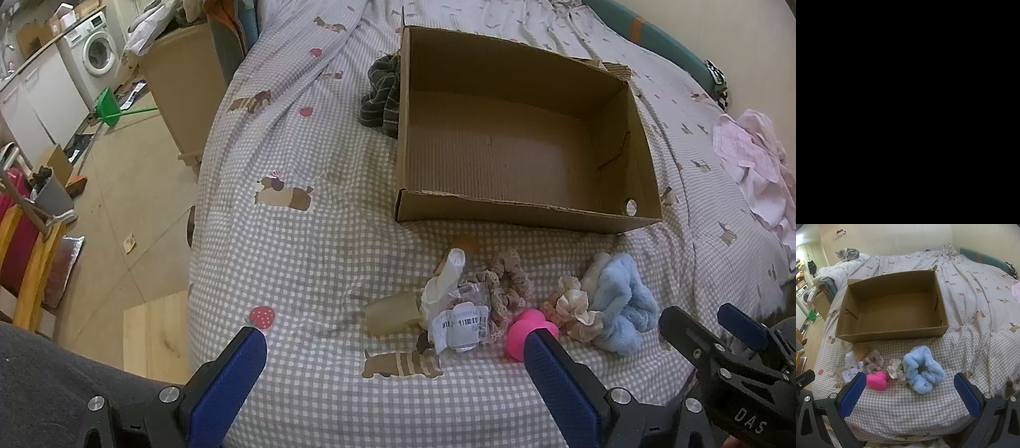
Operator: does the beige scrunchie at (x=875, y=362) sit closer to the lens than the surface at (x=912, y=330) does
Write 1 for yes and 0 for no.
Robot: 0
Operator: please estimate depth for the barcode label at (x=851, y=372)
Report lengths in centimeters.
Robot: 22.4 centimetres
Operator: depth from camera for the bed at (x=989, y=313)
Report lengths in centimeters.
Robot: 30.9 centimetres
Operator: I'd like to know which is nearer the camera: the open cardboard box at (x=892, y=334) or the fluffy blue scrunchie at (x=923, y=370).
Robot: the fluffy blue scrunchie
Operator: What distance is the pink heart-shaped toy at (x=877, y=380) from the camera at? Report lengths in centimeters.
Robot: 20.2 centimetres
